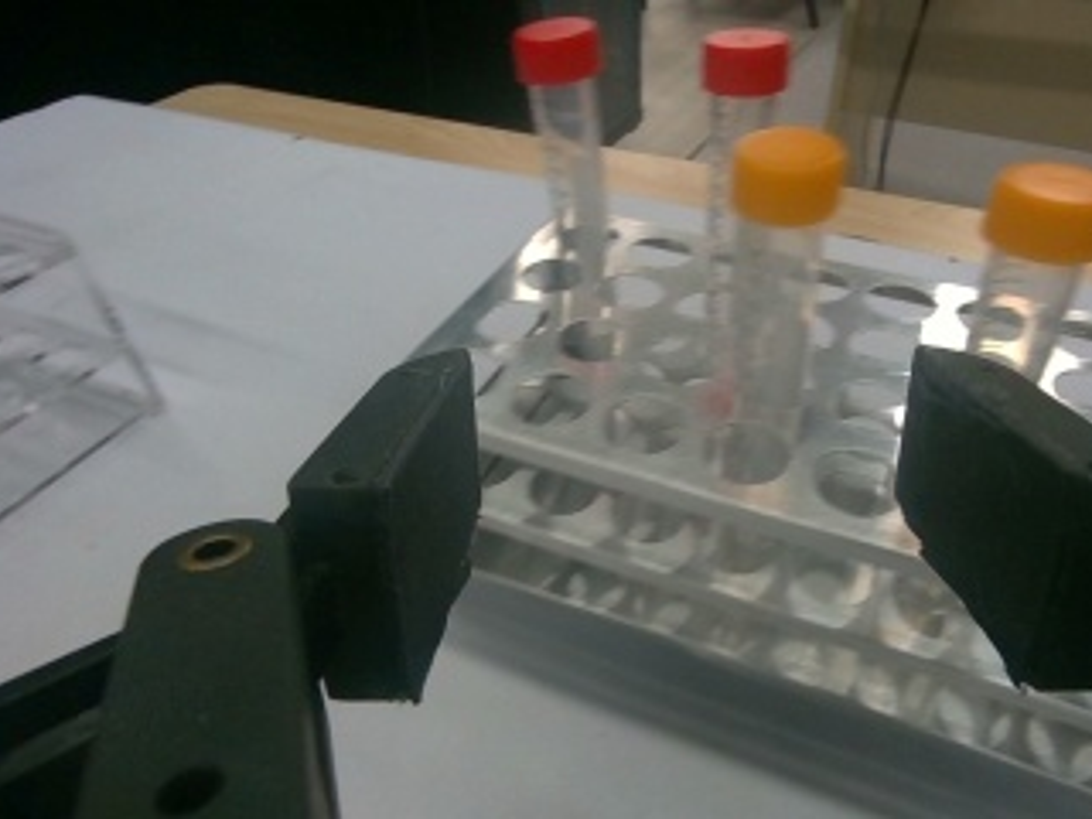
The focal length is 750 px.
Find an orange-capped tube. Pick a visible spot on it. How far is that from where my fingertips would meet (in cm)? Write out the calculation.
Where the fingertips would meet: at (696, 452), depth ≈ 11.2 cm
Orange-capped tube: at (1052, 213), depth ≈ 12.4 cm
Forward = object depth - fingertip depth = 12.4 - 11.2 = 1.2 cm
Right of the fingertips ≈ 6.1 cm
Down from the fingertips ≈ -3.9 cm
Straight-line distance = sqrt(forward^2 + right^2 + down^2) = sqrt(1.2^2 + 6.1^2 + (-3.9)^2) = 7.3 cm
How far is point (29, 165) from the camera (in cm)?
44.3
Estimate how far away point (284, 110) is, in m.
0.559
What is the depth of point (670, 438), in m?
0.162
